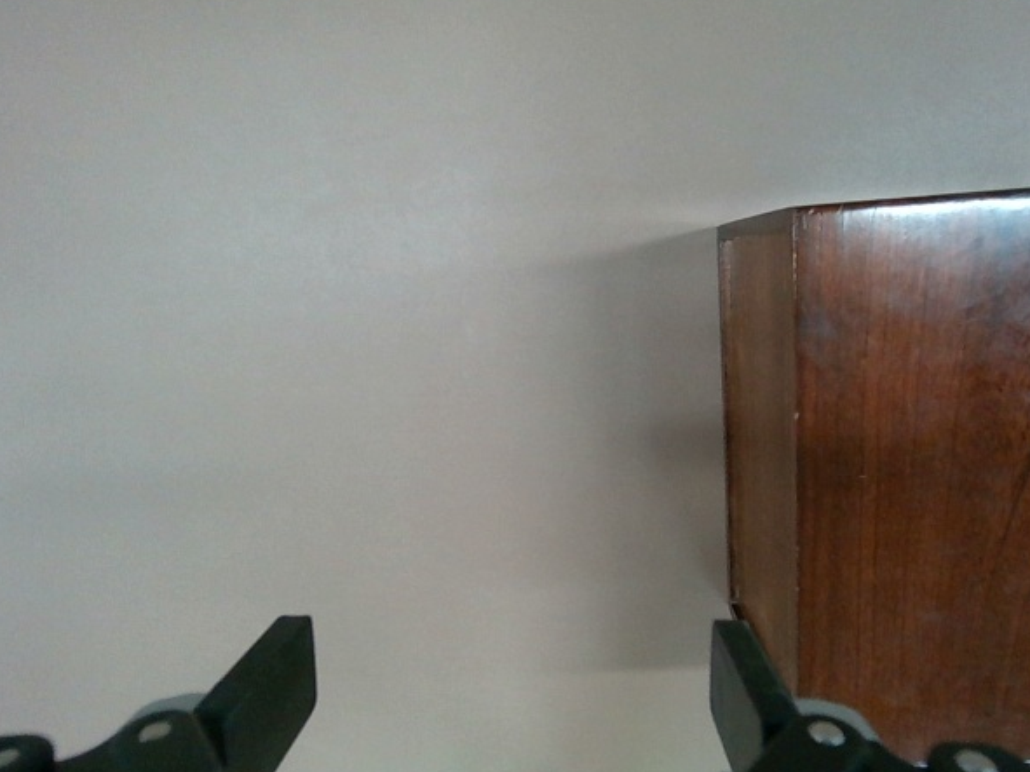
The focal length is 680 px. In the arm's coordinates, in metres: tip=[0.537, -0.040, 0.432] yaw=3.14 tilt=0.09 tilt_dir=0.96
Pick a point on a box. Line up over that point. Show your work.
Box: pixel (933, 480)
Where the gripper would land: (569, 388)
Error right in the picture ≈ 0.215 m
Error up in the picture ≈ -0.024 m
Picture right, in the arm's axes = (cos(yaw), sin(yaw)) = (cos(3.14), sin(3.14)) = (-1.000, 0.002)
Picture up, in the arm's axes = (-sin(yaw), cos(yaw)) = (-0.002, -1.000)
Move = error right × picture right + error up × picture up = 0.215 × (-1.000, 0.002) + (-0.024) × (-0.002, -1.000) = (-0.215, 0.024) m
New position = tip + move = (0.537, -0.040) + (-0.215, 0.024) = (0.322, -0.016) m
Length of the move = √((-0.215)² + 0.024²) = 0.216 m
Lined up before moving (within 0.02 m)? 0.216 ≥ 0.02, so no
